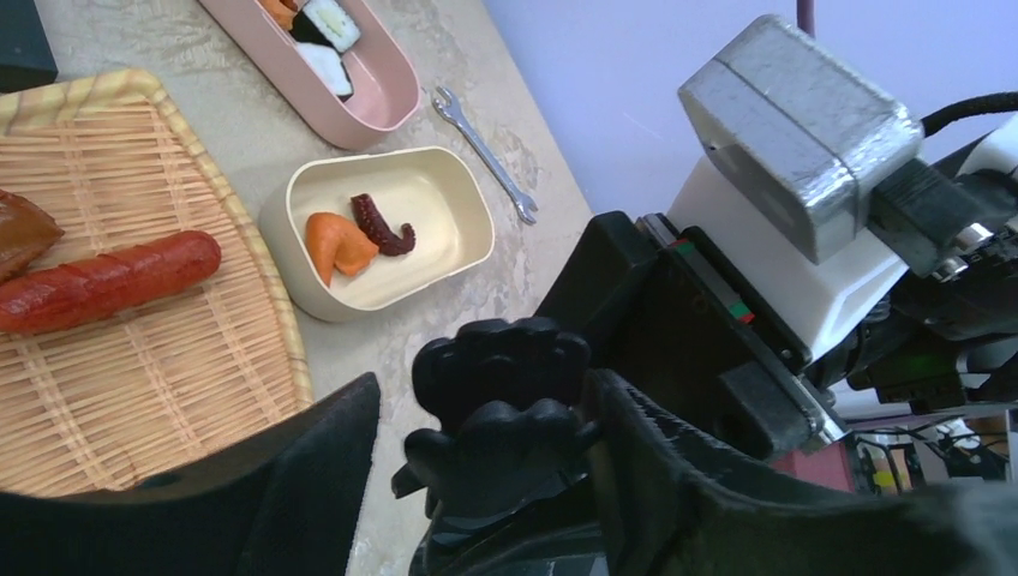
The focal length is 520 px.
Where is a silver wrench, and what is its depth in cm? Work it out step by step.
Location: (447, 105)
Endpoints: (437, 91), (536, 222)
Span in the image = √((536 - 437)² + (222 - 91)²) = 164 px
True span ≈ 17.6 cm
Distance from the camera = focal length · true span / span in the image = 520 · 17.6 / 164 = 55.8 cm
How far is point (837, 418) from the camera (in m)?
0.13
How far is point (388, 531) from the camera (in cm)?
10.4
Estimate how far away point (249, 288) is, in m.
0.29
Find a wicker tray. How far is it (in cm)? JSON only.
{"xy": [136, 390], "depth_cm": 24.8}
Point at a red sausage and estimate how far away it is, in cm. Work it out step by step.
Location: (72, 294)
Endpoints: (101, 255), (116, 310)
Span in the image = √((116 - 101)² + (310 - 255)²) = 57 px
True span ≈ 2.6 cm
Distance from the camera = focal length · true span / span in the image = 520 · 2.6 / 57 = 23.7 cm
